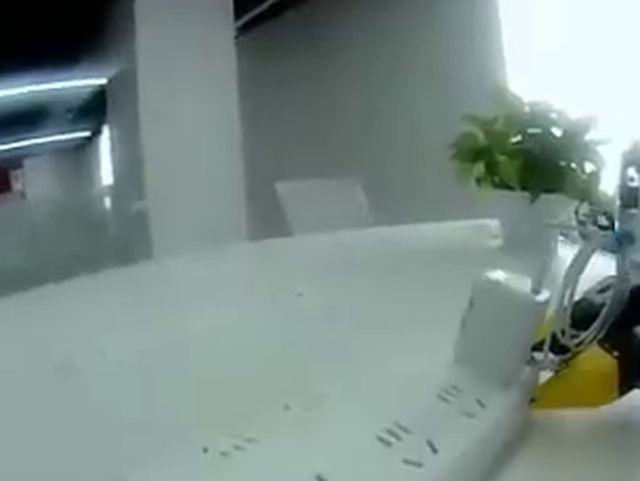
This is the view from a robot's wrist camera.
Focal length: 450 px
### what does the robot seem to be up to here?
it looks like it's working with a white plug-in block on a strip of power sockets.

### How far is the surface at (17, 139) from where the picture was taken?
about 366 cm

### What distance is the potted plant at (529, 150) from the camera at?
about 87 cm

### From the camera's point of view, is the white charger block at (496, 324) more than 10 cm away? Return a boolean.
true

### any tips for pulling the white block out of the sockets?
grip its sides and pull straight out

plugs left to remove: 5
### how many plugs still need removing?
5 plugs

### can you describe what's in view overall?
a white surface with socket slots fills the foreground, and a white block sits on it towards the right. behind that there's a leafy green plant in a white pot, with some looped cables and a yellow and black object at the right edge. the background is a blurry indoor space with a pale pillar, a grey wall and bright light coming in at the top right.

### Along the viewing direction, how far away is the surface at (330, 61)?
about 315 cm

